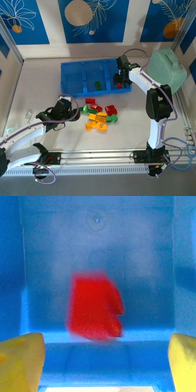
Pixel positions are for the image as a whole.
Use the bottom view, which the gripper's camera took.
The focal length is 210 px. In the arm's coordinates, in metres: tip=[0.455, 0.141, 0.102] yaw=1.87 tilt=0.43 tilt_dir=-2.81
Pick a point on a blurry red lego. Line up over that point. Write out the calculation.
Blurry red lego: pixel (94, 307)
Where the gripper would land: (107, 316)
Error right in the picture ≈ -0.009 m
Error up in the picture ≈ 0.006 m
Picture right, in the arm's axes = (cos(yaw), sin(yaw)) = (cos(1.87), sin(1.87)) = (-0.295, 0.956)
Picture up, in the arm's axes = (-sin(yaw), cos(yaw)) = (-0.956, -0.295)
Move = error right * picture right + error up * picture up = -0.009 * (-0.295, 0.956) + 0.006 * (-0.956, -0.295) = (-0.003, -0.010) m
Target = tip + move = (0.455, 0.141) + (-0.003, -0.010) = (0.452, 0.131) m
Length of the move = sqrt((-0.003)^2 + (-0.010)^2) = 0.010 m
Lined up before moving (within 0.02 m)? 0.010 < 0.02, so yes
